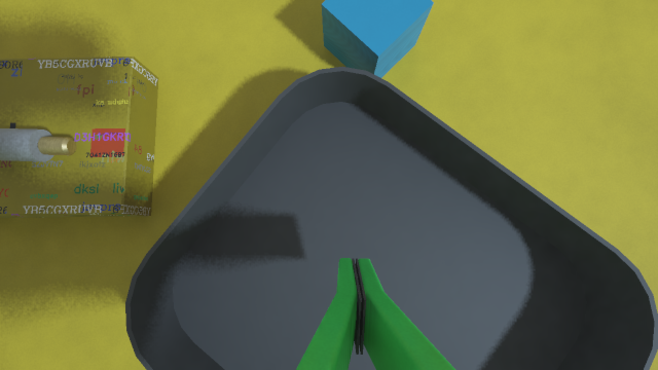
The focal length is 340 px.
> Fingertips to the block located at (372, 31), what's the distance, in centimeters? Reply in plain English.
From the fingertips, the distance to the block located at (372, 31) comes to 11.7 cm.
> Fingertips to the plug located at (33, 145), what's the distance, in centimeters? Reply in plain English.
From the fingertips, the distance to the plug located at (33, 145) comes to 15.9 cm.
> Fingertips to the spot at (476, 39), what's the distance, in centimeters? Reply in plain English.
From the fingertips, the distance to the spot at (476, 39) comes to 16.1 cm.
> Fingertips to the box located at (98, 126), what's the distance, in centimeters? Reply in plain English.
From the fingertips, the distance to the box located at (98, 126) comes to 14.7 cm.
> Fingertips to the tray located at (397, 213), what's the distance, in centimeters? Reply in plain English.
From the fingertips, the distance to the tray located at (397, 213) comes to 5.9 cm.
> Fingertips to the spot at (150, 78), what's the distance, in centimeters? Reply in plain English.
From the fingertips, the distance to the spot at (150, 78) comes to 15.9 cm.
